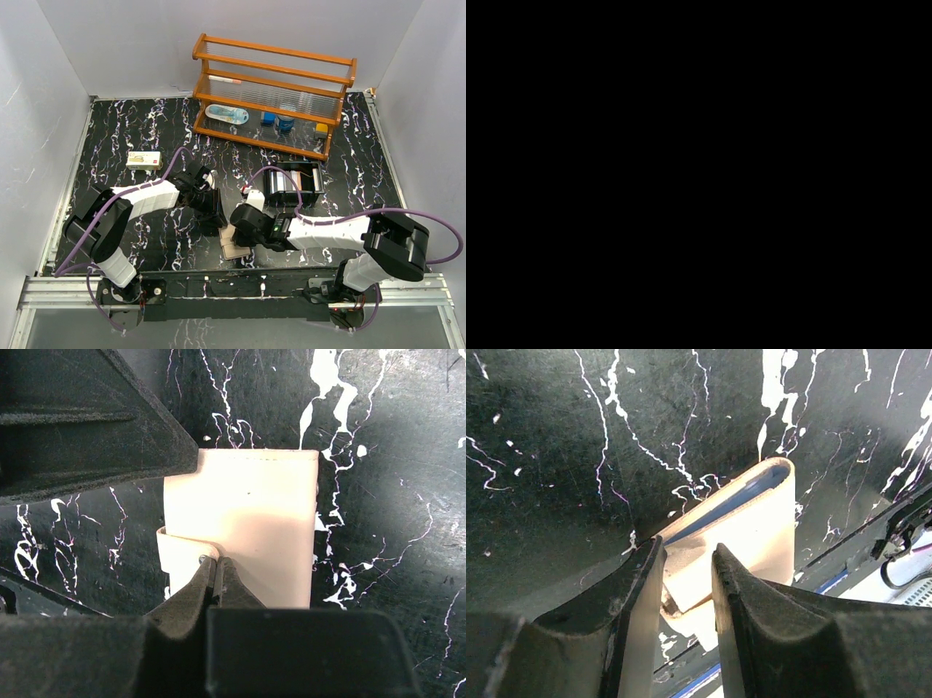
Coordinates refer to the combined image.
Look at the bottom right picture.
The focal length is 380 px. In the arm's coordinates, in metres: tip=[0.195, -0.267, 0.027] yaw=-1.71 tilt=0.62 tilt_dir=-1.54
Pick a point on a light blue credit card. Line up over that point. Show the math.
Light blue credit card: at (736, 500)
Spot straight below the gripper: (675, 535)
Gap right in the picture ≈ 0.031 m
Gap up in the picture ≈ 0.004 m
Picture right, in the arm's axes = (cos(yaw), sin(yaw)) = (cos(-1.71), sin(-1.71)) = (-0.139, -0.990)
Picture up, in the arm's axes = (-sin(yaw), cos(yaw)) = (0.990, -0.139)
Move = gap right * picture right + gap up * picture up = 0.031 * (-0.139, -0.990) + 0.004 * (0.990, -0.139) = (0.000, -0.031) m
New position = tip + move = (0.195, -0.267) + (0.000, -0.031) = (0.195, -0.298) m
Length of the move = sqrt(0.000^2 + (-0.031)^2) = 0.031 m
Already lined up (within 0.02 m)? 0.031 >= 0.02, so no
